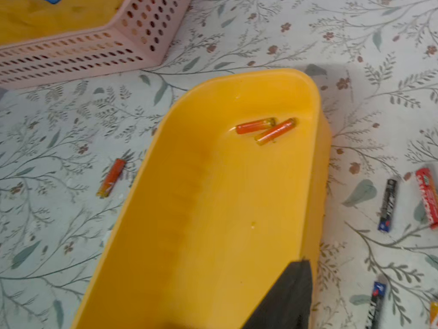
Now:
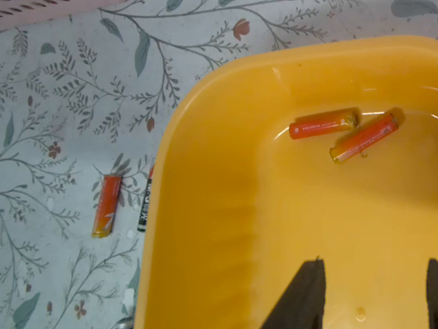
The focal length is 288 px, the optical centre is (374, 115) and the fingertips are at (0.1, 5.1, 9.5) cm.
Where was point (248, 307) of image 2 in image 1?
[187, 225]
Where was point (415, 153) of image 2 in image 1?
[301, 140]
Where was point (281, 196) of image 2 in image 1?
[222, 165]
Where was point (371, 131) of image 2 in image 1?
[279, 127]
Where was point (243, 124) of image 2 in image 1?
[210, 119]
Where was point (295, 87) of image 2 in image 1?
[241, 97]
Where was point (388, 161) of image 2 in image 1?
[286, 145]
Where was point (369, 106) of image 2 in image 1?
[281, 116]
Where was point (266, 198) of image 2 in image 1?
[214, 166]
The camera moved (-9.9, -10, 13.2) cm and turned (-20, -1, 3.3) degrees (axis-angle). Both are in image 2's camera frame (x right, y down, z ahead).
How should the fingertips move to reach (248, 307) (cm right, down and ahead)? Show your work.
Same point in image 1: (187, 225)
Lens distortion: small
With the camera's turn undone = (187, 225) rotated by (20, 1, -3.3) degrees = (210, 128)
Shift in y = 128 - 307 = -179 px
Pixels from centre = 128 - 115 = 13 px
Depth = (focal length * move down - pixels from centre * move ahead) / shift = (288 * (-10) - 13 * 13.2) / (-179) = (-2880 - 171.6) / (-179) = -3051.6 / (-179) = 17.0 cm
Right of the camera ~ -7.4 cm
Down from the camera ~ 10.6 cm
From the fingertips = (right, down, depth) - fingertips = (-7.4, 10.6, 17.0) - (0.1, 5.1, 9.5) = (-7.5, 5.5, 7.5) cm
Is that point where the fingertips would close? no
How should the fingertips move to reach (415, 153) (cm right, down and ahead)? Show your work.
Same point in image 1: (301, 140)
Lens distortion: small
With the camera's turn undone = (301, 140) rotated by (20, 1, -3.3) degrees = (303, 42)
Shift in x = 303 - 415 = -112 px
Pixels from centre = 303 - 374 = -71 px
Depth = (focal length * move right - pixels from centre * move ahead) / shift = (288 * (-9.9) - (-71) * 13.2) / (-112) = (-2851.2 - (-937.2)) / (-112) = -1914 / (-112) = 17.1 cm
Right of the camera ~ 2.5 cm
Down from the camera ~ 2.1 cm
From the fingertips = (right, down, depth) - fingertips = (2.5, 2.1, 17.1) - (0.1, 5.1, 9.5) = (2.4, -3.0, 7.6) cm
Is that point where the fingertips would close? no
